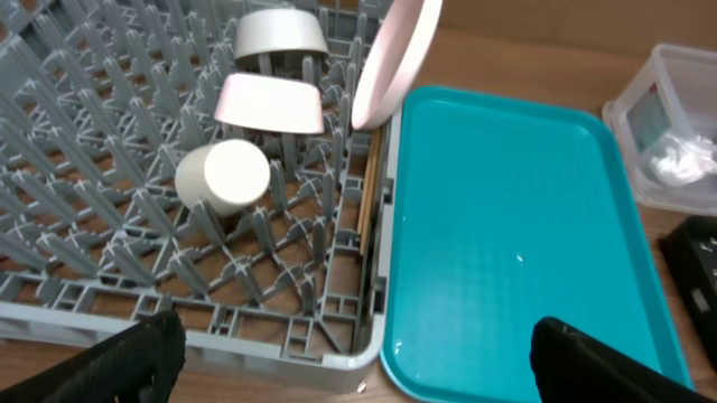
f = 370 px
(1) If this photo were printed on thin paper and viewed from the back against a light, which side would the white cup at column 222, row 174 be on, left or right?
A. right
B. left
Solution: A.
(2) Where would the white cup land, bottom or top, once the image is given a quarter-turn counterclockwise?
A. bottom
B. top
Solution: A.
